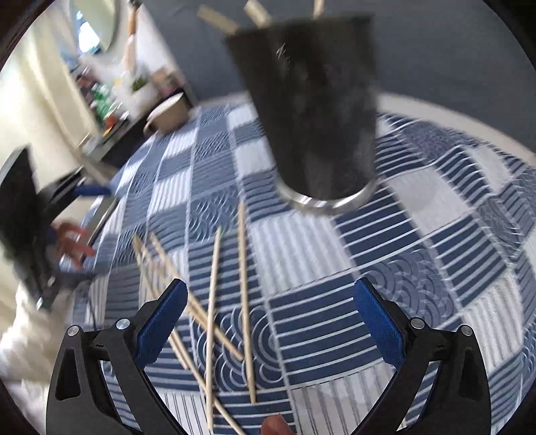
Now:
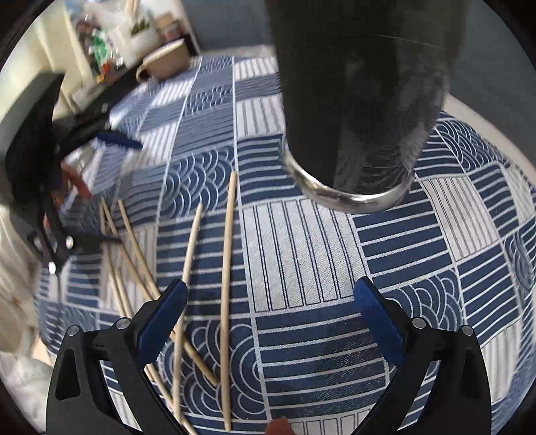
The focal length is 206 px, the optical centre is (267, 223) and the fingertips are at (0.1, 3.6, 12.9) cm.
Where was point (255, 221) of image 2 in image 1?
[261, 233]
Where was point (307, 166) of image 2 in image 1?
[293, 186]
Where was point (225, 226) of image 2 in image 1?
[239, 241]
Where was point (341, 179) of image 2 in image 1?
[317, 191]
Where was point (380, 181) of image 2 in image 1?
[346, 187]
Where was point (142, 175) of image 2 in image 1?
[167, 214]
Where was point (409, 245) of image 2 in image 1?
[381, 230]
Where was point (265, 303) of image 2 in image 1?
[274, 288]
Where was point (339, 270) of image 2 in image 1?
[327, 256]
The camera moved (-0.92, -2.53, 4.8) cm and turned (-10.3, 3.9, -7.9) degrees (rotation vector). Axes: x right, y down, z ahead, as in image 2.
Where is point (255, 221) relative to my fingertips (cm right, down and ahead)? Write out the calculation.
Match in image 1: (261, 233)
Lens distortion: small
Without the rotation = (261, 233) rotated by (10.3, -3.9, 7.9) degrees = (248, 194)
Shift in y = 194 − 221 = -27 px
Pixels from centre = 194 − 223 = -29 px
Depth = (focal length × move down − pixels from centre × move ahead) / shift = (206 × (-2.53) − (-29) × 4.8) / (-27) = (-521.18 − (-139.2)) / (-27) = -381.98 / (-27) = 14.1 cm
Right of the camera = (x − centre x) × depth / focal length = (255 − 267) × 14.1 / 206 = -0.8 cm
Down from the camera = (y − centre y) × depth / focal length = (221 − 223) × 14.1 / 206 = -0.1 cm
From the fingertips = (right, down, depth) − fingertips = (-0.8, -0.1, 14.1) − (0.1, 3.6, 12.9) = (-0.9, -3.7, 1.2) cm
Would closing now pinch that exact spot? no
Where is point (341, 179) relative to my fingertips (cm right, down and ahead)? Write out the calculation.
Match in image 1: (317, 191)
Lens distortion: too large to triangulate
Estimated depth ≈ 11.8 cm
Right of the camera ≈ 4.5 cm
Down from the camera ≈ -2.7 cm
From the fingertips = (right, down, depth) − fingertips = (4.5, -2.7, 11.8) − (0.1, 3.6, 12.9) = (4.4, -6.3, -1.1) cm
Would closing now pinch that exact spot? no
